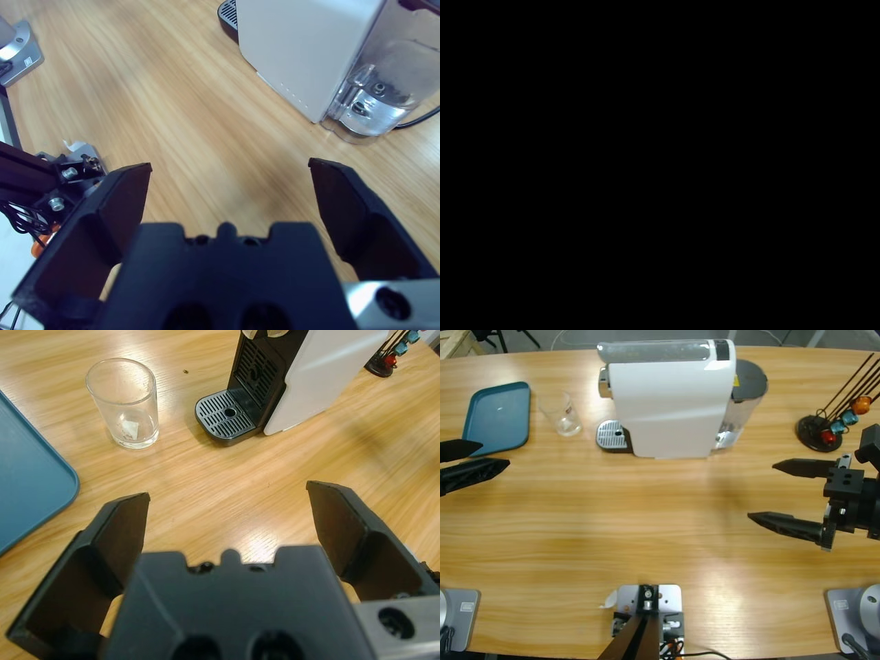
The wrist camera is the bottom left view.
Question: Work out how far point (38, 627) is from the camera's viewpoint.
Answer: 5.3 cm

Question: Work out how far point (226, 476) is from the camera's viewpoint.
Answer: 30.8 cm

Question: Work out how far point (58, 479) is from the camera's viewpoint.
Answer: 25.1 cm

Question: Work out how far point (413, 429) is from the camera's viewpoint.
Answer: 46.3 cm

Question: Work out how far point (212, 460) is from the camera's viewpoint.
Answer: 31.2 cm

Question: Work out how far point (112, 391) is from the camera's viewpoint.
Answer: 26.7 cm

